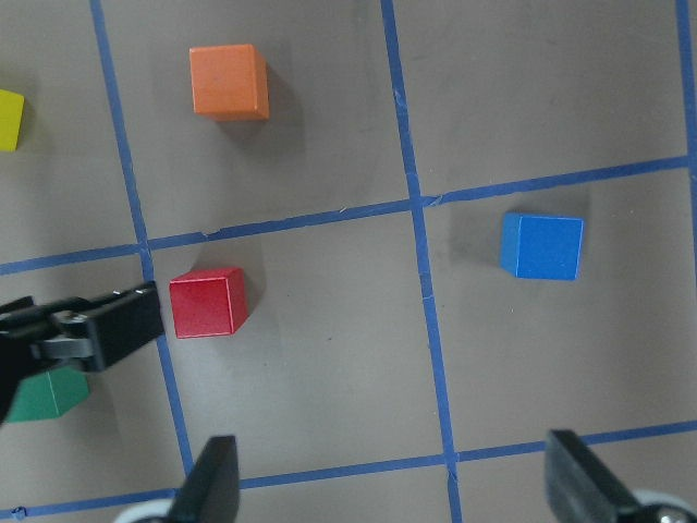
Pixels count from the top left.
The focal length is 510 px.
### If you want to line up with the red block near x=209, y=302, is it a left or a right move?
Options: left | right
left

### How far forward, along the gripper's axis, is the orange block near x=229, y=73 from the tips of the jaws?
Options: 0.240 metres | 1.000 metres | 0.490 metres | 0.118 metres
0.240 metres

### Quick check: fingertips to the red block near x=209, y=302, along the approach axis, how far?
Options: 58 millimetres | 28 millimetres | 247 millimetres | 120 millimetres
247 millimetres

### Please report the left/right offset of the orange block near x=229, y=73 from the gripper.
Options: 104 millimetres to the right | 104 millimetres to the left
104 millimetres to the left

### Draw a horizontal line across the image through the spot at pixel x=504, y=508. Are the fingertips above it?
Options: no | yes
yes

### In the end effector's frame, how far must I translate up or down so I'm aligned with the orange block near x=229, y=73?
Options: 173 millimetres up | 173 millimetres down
173 millimetres up

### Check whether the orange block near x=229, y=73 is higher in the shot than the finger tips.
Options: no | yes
yes

